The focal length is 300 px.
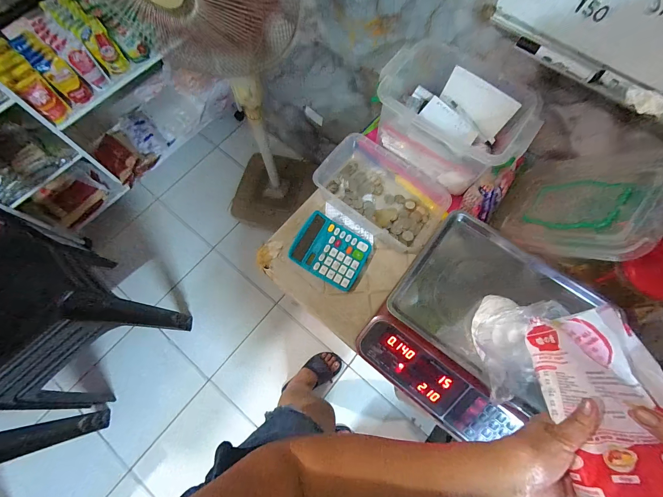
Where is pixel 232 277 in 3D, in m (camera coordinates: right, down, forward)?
(-0.451, 0.133, 1.356)

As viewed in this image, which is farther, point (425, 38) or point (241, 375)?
point (241, 375)

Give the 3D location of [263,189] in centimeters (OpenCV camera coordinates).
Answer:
(-31.5, -27.2, 137.6)

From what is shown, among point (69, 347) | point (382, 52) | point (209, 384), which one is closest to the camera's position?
point (382, 52)

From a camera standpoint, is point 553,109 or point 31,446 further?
point 31,446

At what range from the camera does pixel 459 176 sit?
0.61 metres

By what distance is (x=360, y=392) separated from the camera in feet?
3.94

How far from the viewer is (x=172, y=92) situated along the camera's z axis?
4.154ft

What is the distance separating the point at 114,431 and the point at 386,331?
48.05 inches

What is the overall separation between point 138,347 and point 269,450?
117.3cm

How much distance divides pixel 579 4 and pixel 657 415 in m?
0.56

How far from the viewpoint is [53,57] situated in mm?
898

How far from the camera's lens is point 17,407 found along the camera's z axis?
794 millimetres

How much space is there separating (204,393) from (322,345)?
0.51 m

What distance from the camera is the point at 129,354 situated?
1.19 metres

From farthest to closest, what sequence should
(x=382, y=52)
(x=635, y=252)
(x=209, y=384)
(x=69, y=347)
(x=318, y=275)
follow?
1. (x=209, y=384)
2. (x=69, y=347)
3. (x=382, y=52)
4. (x=318, y=275)
5. (x=635, y=252)

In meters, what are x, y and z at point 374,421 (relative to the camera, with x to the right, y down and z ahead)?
(0.171, 0.686, 1.184)

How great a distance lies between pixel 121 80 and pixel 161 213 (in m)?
0.54

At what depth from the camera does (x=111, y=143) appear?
4.253 ft

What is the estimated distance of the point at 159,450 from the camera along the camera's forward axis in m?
1.14

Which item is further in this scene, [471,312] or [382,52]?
[382,52]

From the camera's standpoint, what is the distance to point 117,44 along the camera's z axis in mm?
991

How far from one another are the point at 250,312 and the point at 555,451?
121.8cm
